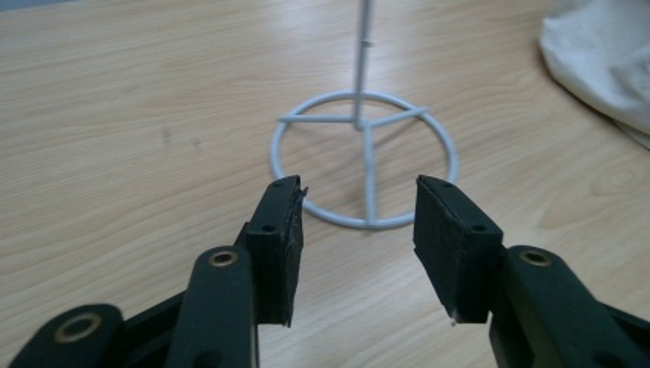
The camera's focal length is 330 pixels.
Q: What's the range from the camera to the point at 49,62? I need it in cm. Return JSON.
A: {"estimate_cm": 31.5}
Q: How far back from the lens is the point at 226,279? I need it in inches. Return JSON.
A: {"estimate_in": 2.5}
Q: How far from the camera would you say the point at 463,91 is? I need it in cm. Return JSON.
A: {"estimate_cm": 30.3}
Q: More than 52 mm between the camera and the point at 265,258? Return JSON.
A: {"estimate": true}
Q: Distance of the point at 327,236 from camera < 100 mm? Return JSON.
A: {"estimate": false}
